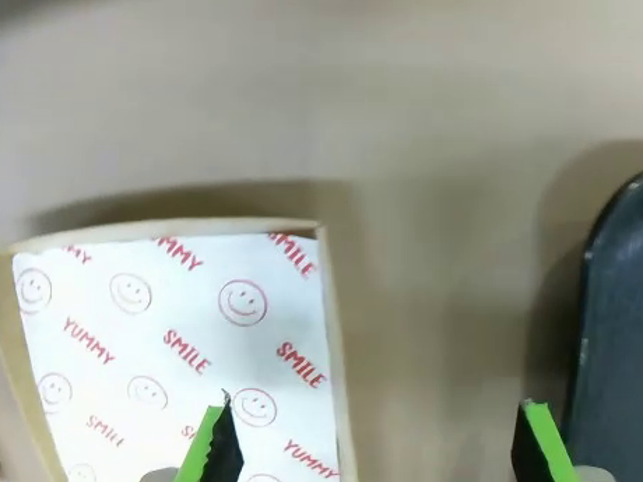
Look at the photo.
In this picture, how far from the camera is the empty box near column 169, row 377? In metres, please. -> The empty box near column 169, row 377 sits about 0.190 metres away.
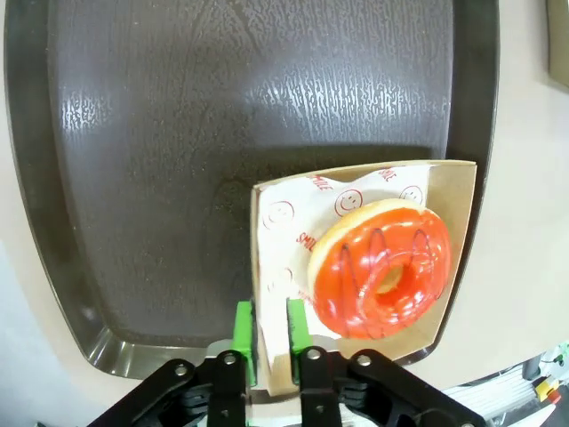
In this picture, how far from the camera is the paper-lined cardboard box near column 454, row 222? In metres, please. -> The paper-lined cardboard box near column 454, row 222 sits about 0.183 metres away.
